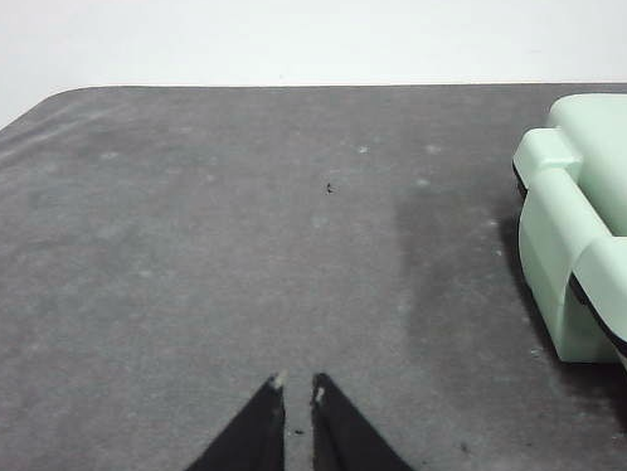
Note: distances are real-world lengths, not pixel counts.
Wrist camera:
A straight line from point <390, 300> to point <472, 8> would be 18 inches long.
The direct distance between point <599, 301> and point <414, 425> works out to 4 inches.
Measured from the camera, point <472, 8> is 26 inches away.
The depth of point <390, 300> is 13 inches.
